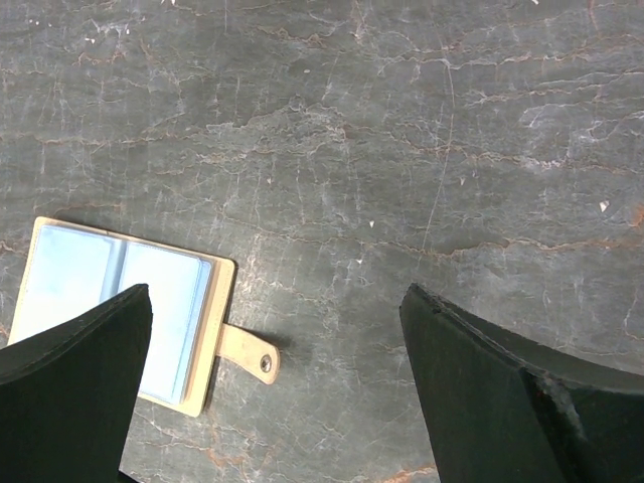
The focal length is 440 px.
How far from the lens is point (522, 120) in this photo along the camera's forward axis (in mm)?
259

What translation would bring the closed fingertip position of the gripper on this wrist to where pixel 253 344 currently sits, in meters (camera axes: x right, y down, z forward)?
(-0.027, 0.047, 0.118)

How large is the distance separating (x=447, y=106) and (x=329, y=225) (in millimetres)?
100

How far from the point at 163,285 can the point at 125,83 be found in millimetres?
156

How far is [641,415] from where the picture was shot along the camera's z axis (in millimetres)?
54

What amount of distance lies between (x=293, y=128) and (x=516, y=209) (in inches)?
5.61

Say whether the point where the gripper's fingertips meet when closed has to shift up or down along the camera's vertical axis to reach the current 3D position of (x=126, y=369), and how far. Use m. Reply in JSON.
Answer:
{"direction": "down", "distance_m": 0.019}

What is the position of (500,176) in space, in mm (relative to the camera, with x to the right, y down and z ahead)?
(101, -37, 258)

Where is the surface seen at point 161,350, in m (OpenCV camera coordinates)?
(-0.106, 0.072, 0.278)

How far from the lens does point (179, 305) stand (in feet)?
0.92

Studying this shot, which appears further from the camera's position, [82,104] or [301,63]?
[82,104]

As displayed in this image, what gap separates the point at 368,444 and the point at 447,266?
0.12m

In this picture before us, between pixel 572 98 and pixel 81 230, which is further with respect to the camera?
pixel 81 230

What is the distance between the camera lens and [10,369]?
7.2 centimetres

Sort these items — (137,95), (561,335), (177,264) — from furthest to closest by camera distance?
(137,95)
(177,264)
(561,335)

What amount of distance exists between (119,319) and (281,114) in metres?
0.20

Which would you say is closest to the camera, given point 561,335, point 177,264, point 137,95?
point 561,335

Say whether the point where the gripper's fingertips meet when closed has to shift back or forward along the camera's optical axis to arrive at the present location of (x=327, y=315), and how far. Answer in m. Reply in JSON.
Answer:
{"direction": "forward", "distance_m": 0.121}

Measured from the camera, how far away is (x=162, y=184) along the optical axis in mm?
299

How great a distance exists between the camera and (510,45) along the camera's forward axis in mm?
263

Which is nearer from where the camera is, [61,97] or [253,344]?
[253,344]

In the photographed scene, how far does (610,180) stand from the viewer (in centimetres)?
24.8

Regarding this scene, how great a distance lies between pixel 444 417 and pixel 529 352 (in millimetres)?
34

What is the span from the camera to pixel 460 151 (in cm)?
26.3

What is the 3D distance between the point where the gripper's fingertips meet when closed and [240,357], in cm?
13.9

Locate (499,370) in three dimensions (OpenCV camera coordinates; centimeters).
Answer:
(3.4, 2.5, 8.6)

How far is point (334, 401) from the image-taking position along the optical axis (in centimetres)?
26.5
